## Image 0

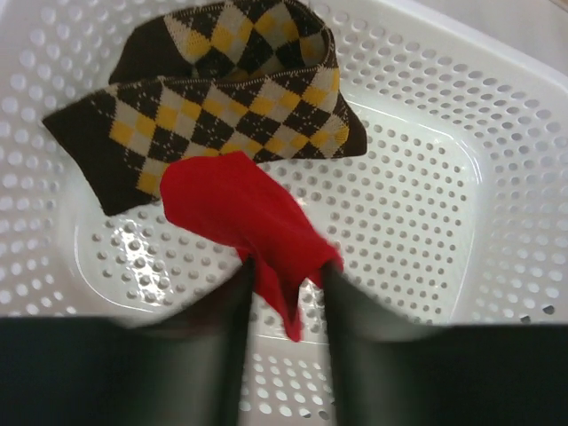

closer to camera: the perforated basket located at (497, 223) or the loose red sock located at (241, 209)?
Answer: the loose red sock
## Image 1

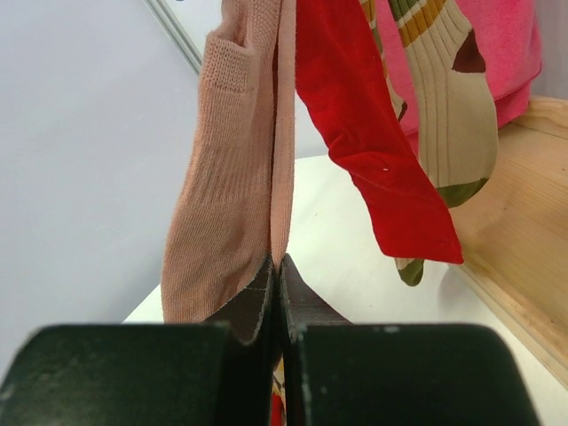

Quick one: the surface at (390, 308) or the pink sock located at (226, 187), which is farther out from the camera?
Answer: the surface at (390, 308)
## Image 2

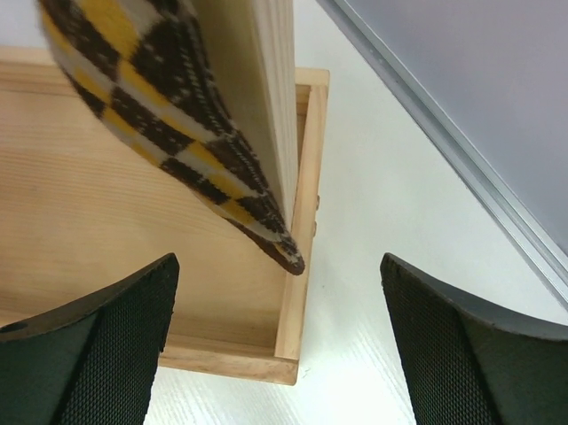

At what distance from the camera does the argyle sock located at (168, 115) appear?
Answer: 83mm
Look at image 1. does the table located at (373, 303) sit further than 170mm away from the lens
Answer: yes
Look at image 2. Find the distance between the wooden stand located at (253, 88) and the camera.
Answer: 76mm
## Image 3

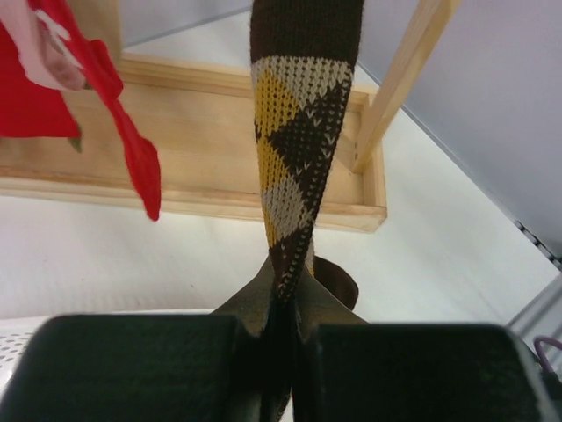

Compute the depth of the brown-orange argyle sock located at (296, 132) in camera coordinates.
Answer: 82mm
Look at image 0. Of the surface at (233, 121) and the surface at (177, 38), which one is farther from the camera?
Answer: the surface at (233, 121)
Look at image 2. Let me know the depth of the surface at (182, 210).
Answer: 301mm
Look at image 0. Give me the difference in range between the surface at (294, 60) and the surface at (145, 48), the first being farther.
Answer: 32mm
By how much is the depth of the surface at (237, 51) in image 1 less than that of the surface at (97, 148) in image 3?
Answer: 378mm
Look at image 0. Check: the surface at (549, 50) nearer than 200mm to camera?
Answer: no
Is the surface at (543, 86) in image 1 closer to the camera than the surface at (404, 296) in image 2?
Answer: no
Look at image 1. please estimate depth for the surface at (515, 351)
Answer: 292mm
